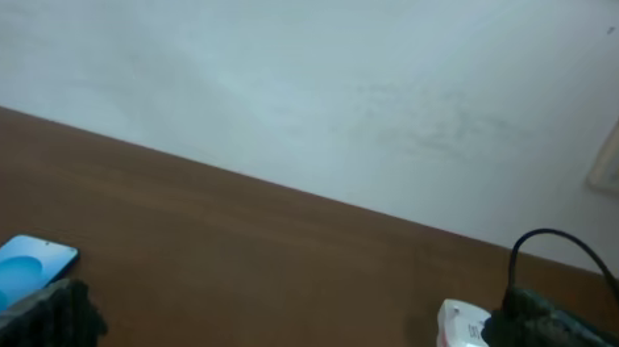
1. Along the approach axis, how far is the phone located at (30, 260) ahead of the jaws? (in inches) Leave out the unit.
10.5
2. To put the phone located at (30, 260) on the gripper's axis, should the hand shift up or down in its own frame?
down
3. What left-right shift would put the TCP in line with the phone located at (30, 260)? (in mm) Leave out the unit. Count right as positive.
-270
